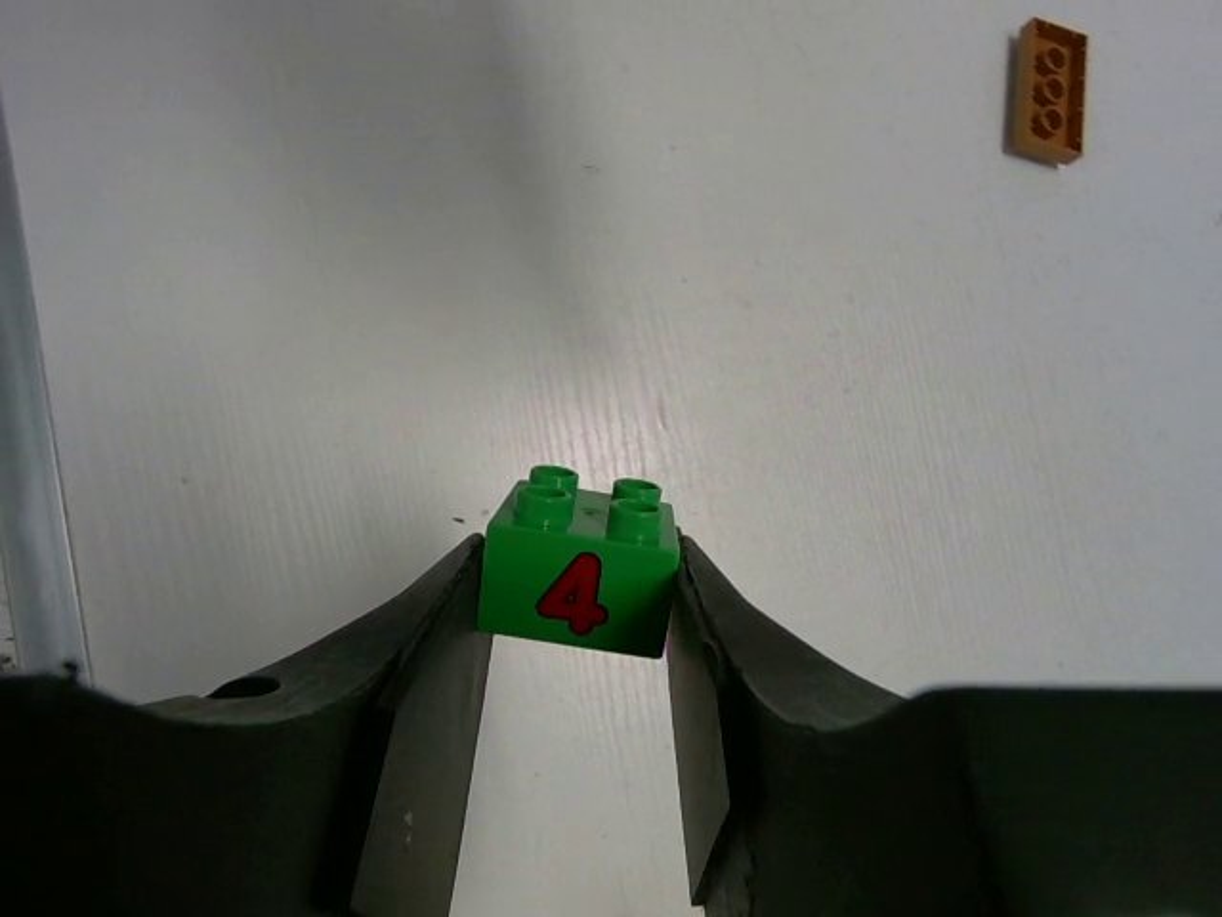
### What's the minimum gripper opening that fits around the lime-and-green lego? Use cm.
3.2 cm

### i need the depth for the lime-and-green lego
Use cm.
12.2 cm

